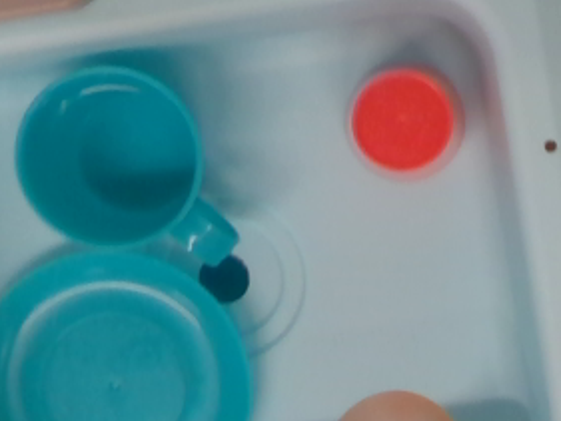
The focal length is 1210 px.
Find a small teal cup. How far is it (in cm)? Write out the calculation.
Position in the image: (108, 158)
Opposite edges: (19, 140), (202, 172)
Span in pixels = √((202 − 19)² + (172 − 140)²) = 186 px
Real span ≈ 6.1 cm
Distance = focal length × real span ÷ span in pixels = 1210 × 6.1 ÷ 186 = 39.7 cm
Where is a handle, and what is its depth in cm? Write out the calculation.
Position in the image: (202, 232)
Opposite edges: (184, 215), (228, 256)
Span in pixels = √((228 − 184)² + (256 − 215)²) = 60 px
Real span ≈ 2.0 cm
Distance = focal length × real span ÷ span in pixels = 1210 × 2.0 ÷ 60 = 40.3 cm
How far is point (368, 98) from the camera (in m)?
0.367
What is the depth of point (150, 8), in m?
0.359
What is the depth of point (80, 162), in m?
0.421
